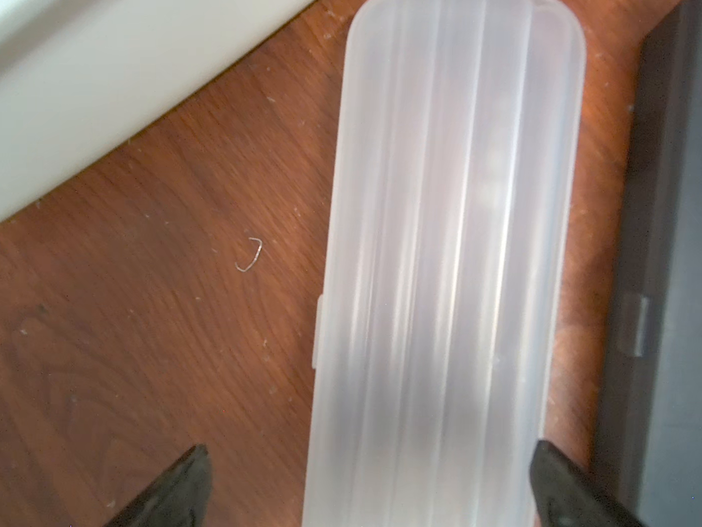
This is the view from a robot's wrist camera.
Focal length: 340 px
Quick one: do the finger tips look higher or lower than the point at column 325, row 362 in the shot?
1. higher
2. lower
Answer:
2.
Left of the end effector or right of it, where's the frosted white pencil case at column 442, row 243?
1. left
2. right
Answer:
2.
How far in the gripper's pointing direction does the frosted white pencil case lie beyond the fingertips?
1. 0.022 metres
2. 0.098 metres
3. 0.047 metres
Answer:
3.
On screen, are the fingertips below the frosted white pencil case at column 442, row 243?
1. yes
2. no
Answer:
1.
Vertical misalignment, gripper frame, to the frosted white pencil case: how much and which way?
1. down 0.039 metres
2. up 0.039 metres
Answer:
2.
